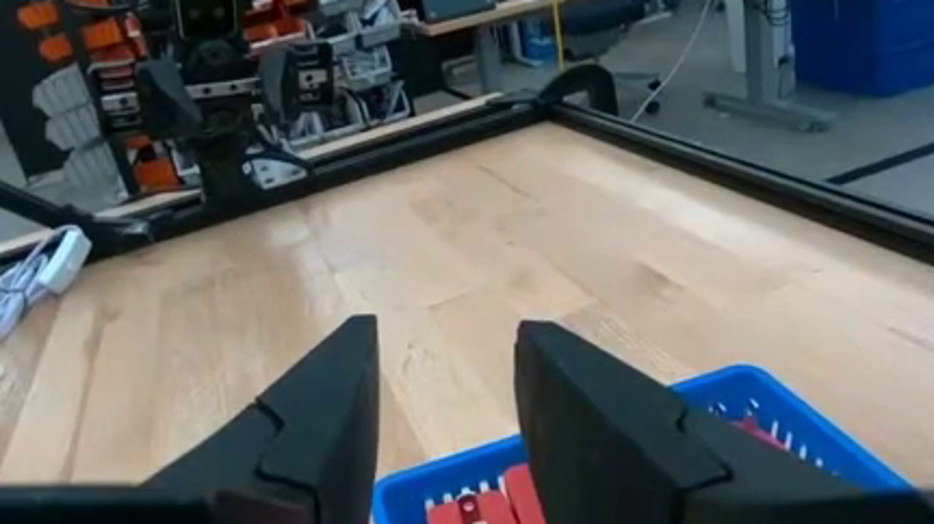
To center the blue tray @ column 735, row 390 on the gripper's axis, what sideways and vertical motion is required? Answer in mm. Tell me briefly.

Move 121 mm right and 92 mm down.

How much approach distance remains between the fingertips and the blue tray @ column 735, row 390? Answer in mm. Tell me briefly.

Still 122 mm.

